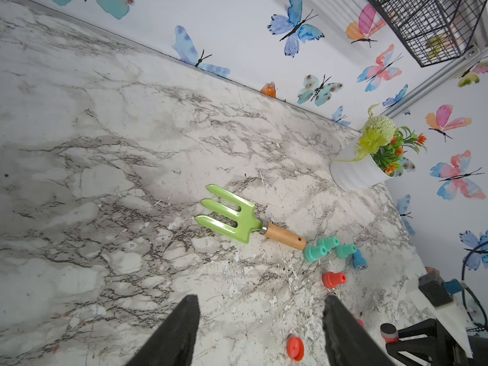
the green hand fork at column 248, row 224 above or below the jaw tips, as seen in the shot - above
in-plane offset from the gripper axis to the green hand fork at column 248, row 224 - 16 mm left, 114 mm down
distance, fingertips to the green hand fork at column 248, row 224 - 239 mm
